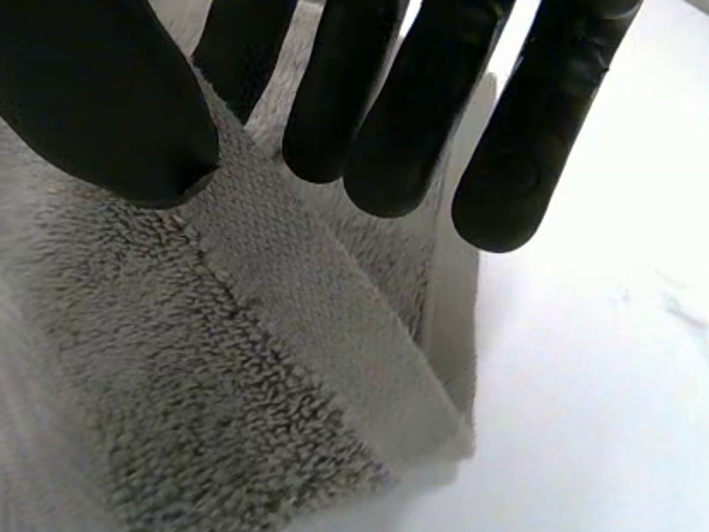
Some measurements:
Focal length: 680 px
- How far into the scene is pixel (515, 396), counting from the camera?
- 0.216 metres.
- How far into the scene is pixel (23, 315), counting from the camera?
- 0.168 metres.
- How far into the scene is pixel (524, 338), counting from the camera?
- 0.232 metres.
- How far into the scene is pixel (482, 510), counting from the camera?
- 0.189 metres.
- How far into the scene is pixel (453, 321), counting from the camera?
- 0.222 metres.
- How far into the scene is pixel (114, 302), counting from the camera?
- 0.174 metres.
